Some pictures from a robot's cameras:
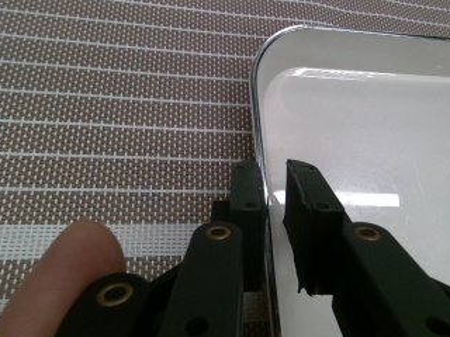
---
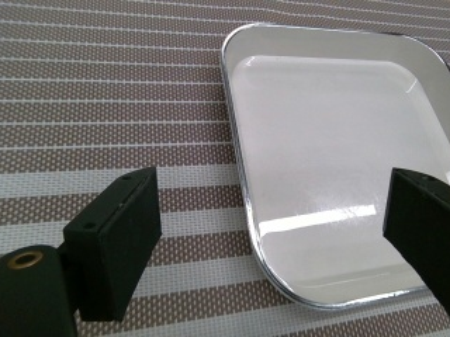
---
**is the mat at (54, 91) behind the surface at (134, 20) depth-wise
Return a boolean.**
False

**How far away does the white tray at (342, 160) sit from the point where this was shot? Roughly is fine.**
~17 cm

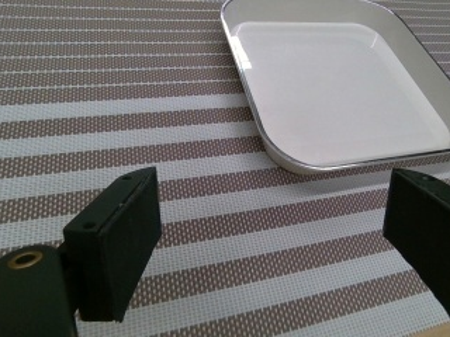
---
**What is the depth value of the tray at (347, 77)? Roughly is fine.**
~22 cm

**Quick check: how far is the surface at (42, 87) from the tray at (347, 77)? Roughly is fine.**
~20 cm

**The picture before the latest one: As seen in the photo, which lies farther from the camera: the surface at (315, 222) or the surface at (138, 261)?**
The surface at (315, 222)

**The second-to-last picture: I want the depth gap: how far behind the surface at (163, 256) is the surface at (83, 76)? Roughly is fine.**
~3 cm

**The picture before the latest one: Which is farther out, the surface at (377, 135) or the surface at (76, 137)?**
The surface at (377, 135)

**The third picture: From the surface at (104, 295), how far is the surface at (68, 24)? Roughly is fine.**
~20 cm

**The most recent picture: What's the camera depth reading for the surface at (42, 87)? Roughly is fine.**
~18 cm

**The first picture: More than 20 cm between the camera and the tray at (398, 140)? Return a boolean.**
False

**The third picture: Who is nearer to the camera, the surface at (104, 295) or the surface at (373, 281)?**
The surface at (104, 295)

